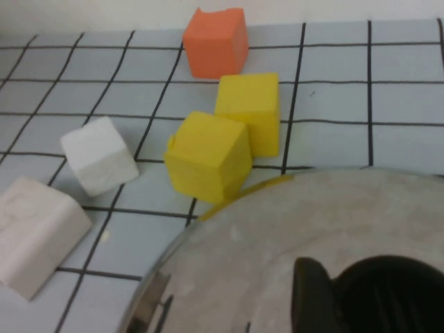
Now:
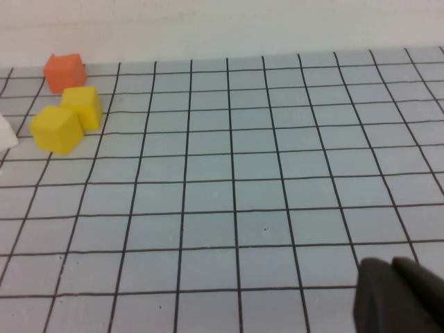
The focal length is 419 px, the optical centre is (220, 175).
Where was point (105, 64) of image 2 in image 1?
[280, 27]
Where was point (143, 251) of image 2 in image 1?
out of view
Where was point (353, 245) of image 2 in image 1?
out of view
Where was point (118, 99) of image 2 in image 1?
[306, 94]
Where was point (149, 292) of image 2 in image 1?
out of view
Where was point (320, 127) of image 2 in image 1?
out of view
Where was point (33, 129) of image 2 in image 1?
[169, 159]
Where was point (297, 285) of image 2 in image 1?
out of view
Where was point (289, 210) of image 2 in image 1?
out of view
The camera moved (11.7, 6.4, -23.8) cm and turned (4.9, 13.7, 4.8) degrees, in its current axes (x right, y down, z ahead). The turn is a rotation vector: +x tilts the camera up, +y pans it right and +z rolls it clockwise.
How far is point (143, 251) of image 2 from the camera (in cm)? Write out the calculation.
Same point in image 1: out of view, so can't triangulate
Estimated depth ≈ 38.5 cm
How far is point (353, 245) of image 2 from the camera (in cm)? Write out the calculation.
Same point in image 1: out of view, so can't triangulate
Estimated depth ≈ 38.8 cm
